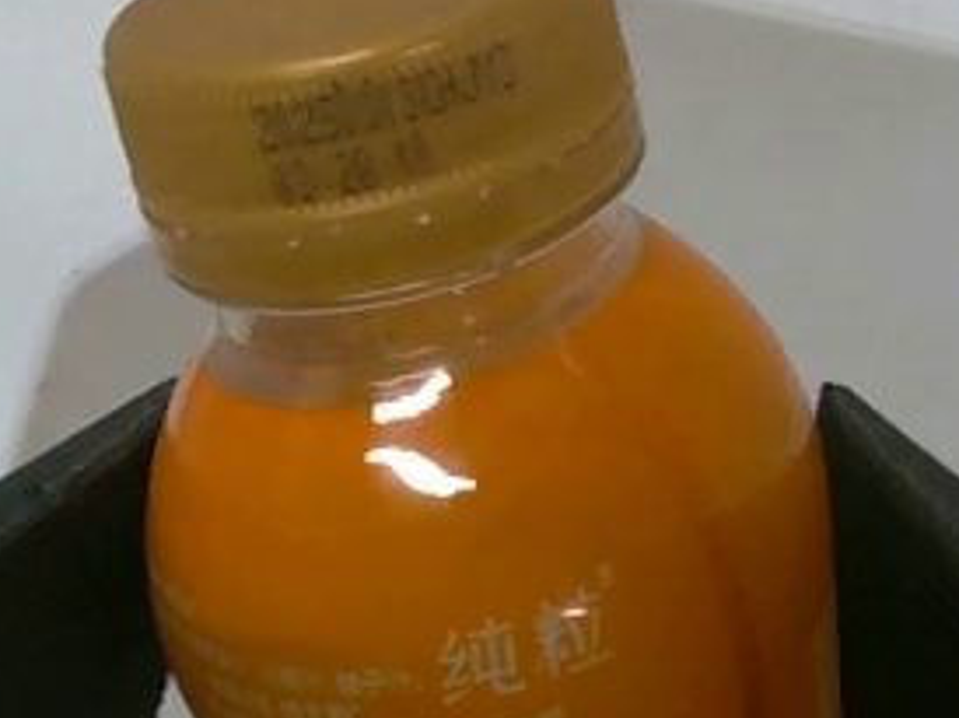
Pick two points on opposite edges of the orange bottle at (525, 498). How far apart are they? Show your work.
Real size ≈ 6.2 cm
Opposite edges: (147, 538), (819, 468)
Apparent size = √((819 - 147)² + (538 - 468)²) = 676 px
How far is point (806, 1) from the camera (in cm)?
52.0
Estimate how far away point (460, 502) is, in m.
0.11
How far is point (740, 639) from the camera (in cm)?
11.8
